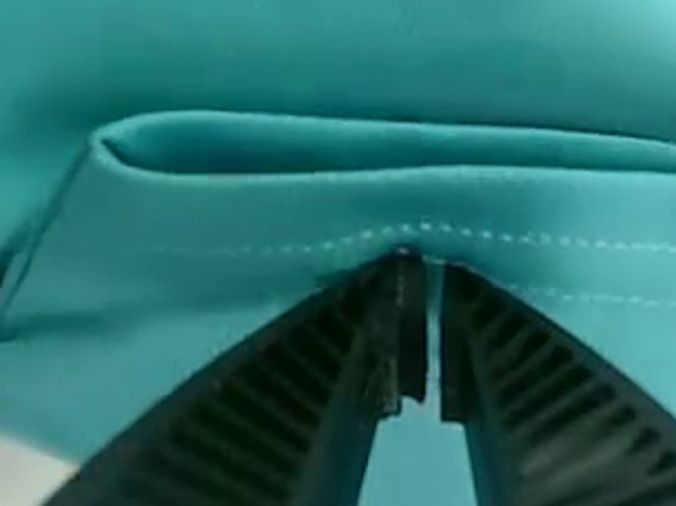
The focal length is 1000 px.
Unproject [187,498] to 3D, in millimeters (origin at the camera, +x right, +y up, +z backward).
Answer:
(-13, -21, -94)

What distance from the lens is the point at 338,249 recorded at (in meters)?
0.145

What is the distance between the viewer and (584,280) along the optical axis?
146 millimetres

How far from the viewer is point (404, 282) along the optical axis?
0.128m

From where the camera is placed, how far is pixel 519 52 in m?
0.142

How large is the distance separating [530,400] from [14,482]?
0.344 ft

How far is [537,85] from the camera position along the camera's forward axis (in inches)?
5.67

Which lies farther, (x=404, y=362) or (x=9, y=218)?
(x=9, y=218)

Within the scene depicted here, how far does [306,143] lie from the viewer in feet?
0.474

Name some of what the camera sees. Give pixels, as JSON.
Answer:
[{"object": "teal shirt", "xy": [482, 258]}]

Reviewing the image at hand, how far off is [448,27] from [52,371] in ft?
0.255

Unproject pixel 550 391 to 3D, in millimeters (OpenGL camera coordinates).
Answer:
(22, -14, -104)

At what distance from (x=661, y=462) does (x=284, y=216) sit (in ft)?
0.221

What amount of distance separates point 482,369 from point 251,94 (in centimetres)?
6.0

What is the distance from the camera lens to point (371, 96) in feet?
0.483

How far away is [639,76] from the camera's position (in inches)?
5.60
